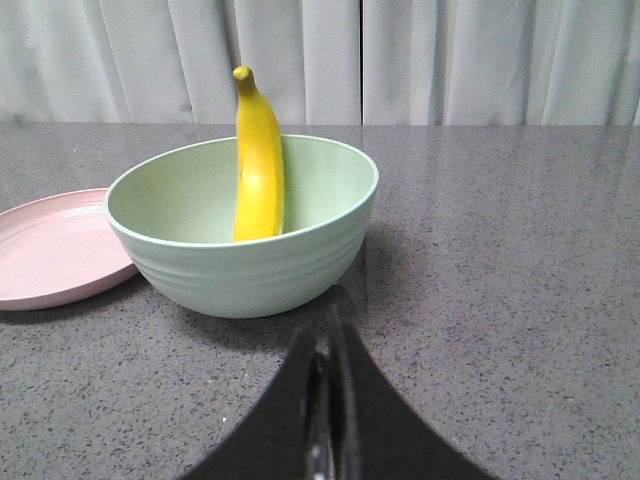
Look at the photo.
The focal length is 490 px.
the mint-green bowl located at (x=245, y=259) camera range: 28.6 cm
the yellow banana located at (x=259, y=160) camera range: 40.8 cm
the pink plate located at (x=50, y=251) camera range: 47.2 cm
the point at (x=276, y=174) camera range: 40.9 cm
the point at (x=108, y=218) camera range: 31.9 cm
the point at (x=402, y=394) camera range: 30.1 cm
